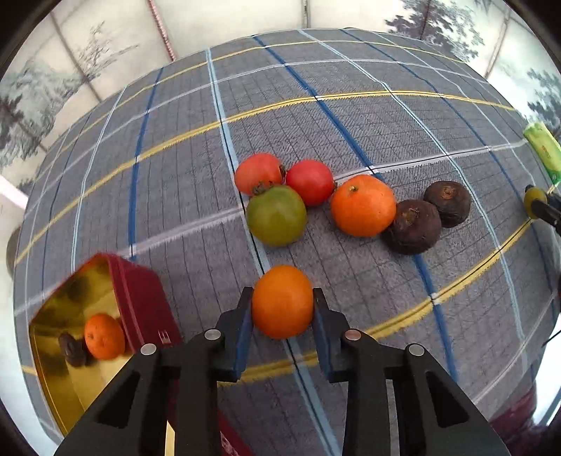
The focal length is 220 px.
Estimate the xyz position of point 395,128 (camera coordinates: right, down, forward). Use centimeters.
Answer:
(11.6, -11.0, 17.6)

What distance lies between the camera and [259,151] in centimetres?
17.3

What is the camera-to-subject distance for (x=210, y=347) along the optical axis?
0.225 feet

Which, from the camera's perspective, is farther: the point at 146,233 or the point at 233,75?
the point at 233,75

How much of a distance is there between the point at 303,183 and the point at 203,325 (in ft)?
0.368

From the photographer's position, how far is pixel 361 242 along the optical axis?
0.138 meters

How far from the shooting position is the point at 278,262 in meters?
0.139

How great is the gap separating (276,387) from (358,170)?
0.167 metres

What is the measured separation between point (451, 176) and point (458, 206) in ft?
0.204

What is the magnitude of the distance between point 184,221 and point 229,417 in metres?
0.148

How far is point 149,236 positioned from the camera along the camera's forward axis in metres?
0.154

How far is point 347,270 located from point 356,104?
0.181m

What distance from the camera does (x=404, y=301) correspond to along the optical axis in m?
0.122

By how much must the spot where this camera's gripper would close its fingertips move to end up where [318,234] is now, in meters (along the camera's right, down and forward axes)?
(0.025, -0.037, 0.013)

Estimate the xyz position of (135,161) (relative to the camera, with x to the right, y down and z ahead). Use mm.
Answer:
(-162, -84, 190)

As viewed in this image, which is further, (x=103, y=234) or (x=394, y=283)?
(x=103, y=234)

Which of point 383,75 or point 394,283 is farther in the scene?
point 383,75

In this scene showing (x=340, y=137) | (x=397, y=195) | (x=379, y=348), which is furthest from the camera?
(x=340, y=137)

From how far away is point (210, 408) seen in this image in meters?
0.045

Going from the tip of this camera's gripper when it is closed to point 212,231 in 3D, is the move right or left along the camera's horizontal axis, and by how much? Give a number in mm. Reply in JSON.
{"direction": "left", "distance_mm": 49}

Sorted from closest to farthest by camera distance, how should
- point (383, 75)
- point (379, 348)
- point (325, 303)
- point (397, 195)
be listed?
point (379, 348) → point (325, 303) → point (397, 195) → point (383, 75)

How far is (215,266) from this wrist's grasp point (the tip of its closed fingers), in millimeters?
48

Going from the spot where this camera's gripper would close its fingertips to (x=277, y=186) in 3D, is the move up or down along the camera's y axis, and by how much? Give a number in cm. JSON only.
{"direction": "up", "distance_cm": 6.5}

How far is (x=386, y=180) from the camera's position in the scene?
6.08 inches

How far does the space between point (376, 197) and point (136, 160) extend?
0.778 feet

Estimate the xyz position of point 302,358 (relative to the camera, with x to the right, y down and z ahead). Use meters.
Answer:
(0.013, 0.074, 0.116)

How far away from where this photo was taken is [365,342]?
71 millimetres
